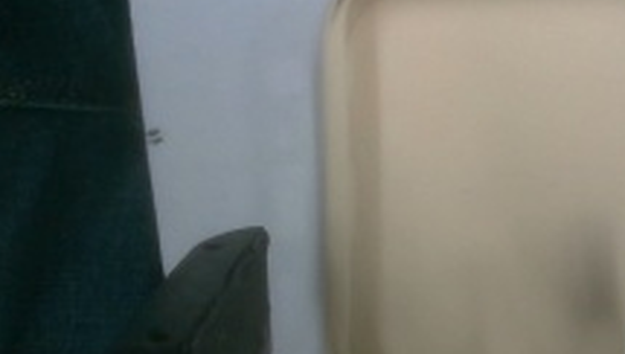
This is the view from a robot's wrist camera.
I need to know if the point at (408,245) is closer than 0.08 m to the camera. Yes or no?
no
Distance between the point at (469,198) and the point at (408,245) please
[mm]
about 14 mm
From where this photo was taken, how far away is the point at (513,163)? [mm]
about 112 mm
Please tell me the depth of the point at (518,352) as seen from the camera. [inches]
about 4.4 in
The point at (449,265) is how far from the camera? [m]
about 0.114 m
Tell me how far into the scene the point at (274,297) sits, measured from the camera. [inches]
about 4.8 in
